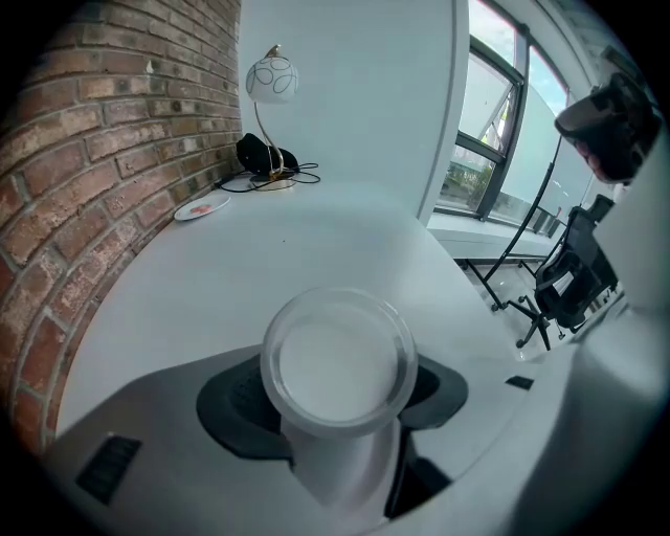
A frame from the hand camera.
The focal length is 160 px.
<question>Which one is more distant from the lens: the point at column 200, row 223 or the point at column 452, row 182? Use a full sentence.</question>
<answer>Comparing how far the point at column 200, row 223 and the point at column 452, row 182 are from the camera, the farther is the point at column 452, row 182.</answer>
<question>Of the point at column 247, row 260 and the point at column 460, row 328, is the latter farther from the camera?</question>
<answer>No.</answer>
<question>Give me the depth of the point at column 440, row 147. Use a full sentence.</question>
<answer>In camera coordinates, the point at column 440, row 147 has a depth of 68.5 centimeters.</answer>
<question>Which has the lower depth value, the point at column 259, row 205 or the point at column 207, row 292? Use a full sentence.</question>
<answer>Between the point at column 259, row 205 and the point at column 207, row 292, the one closer to the camera is the point at column 207, row 292.</answer>
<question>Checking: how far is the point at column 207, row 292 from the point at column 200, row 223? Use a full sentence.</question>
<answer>The vector from the point at column 207, row 292 to the point at column 200, row 223 has a length of 22.0 centimeters.</answer>
